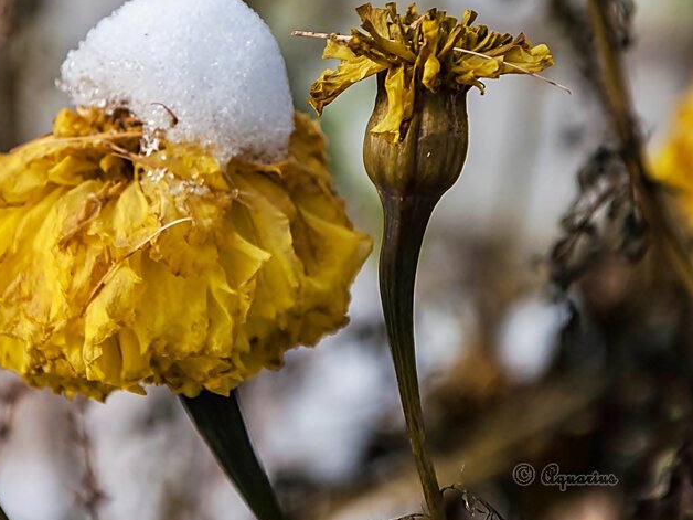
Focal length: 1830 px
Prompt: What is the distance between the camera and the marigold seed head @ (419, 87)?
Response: 7.8 inches.

